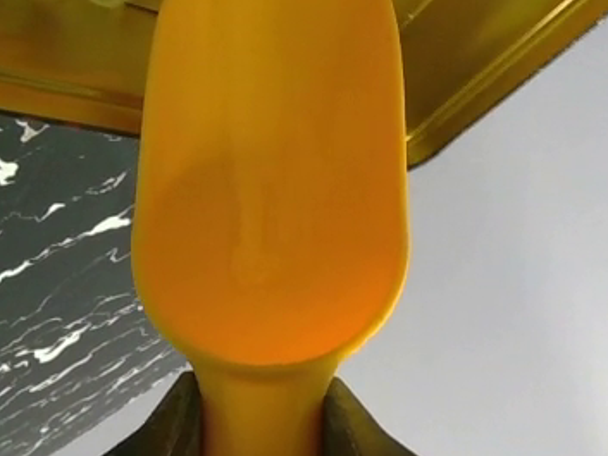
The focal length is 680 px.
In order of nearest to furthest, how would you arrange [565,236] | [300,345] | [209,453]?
[209,453], [300,345], [565,236]

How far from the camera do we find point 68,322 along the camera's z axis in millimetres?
373

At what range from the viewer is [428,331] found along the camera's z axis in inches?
27.99

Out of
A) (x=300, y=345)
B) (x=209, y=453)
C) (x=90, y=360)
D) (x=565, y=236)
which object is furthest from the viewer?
(x=565, y=236)

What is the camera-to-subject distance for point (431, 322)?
70.3 cm

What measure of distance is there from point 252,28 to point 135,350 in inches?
16.93

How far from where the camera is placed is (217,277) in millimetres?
109

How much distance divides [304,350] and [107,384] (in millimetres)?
461

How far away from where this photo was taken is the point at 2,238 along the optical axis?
266mm

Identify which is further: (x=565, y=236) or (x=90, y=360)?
(x=565, y=236)

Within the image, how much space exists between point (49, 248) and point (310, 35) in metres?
0.218

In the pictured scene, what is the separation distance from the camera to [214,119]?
113 millimetres

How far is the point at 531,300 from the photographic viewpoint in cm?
62.0

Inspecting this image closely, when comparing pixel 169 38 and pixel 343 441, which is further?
pixel 169 38

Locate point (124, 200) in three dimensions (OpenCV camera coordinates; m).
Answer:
(-0.084, -0.013, 0.314)

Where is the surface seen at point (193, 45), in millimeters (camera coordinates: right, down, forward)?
(-19, -31, 117)

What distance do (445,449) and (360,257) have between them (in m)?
0.711

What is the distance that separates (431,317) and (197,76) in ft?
2.017

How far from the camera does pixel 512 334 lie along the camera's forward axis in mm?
647

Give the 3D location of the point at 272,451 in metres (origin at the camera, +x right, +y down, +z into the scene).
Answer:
(-0.005, 0.036, 0.107)

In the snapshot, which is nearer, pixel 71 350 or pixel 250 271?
pixel 250 271

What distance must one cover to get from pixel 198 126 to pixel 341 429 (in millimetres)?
54

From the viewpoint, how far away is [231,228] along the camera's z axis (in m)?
0.110
